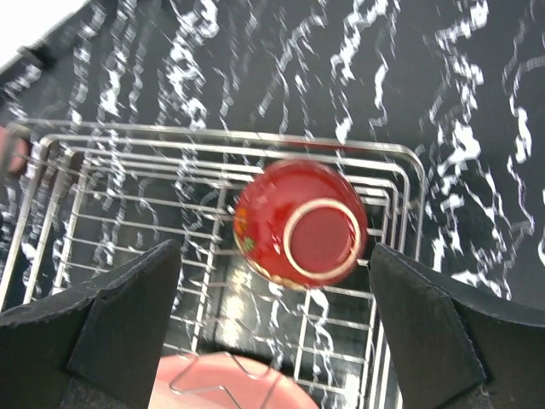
> Suppose the picture is shown in a mirror. Does the dish rack at (111,141) then appear on the left?
No
> In photo terms, if a rope tied to the dish rack at (111,141) is pulled rightwards, does the dish rack at (111,141) move toward the centre or away from the centre?
Toward the centre
